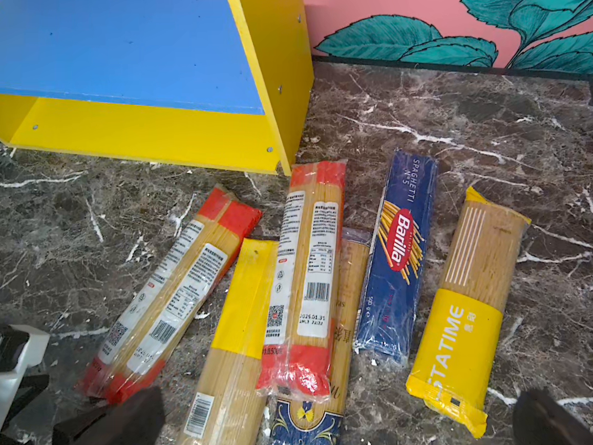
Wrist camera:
What forward distance along the approach axis separates the fingertips from the spaghetti bag located at (x=454, y=361)? A rough figure will do. Spell it out.
twenty-two centimetres
The spaghetti bag located at (x=454, y=361) is on the left or the right of the end effector?
right
